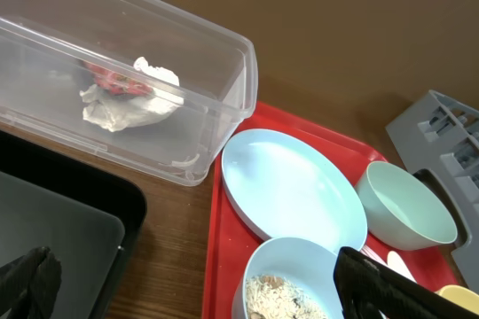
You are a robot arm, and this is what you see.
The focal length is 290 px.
Measured at the fingertips, my distance to the black tray seen at (x=2, y=221) is 193 mm.
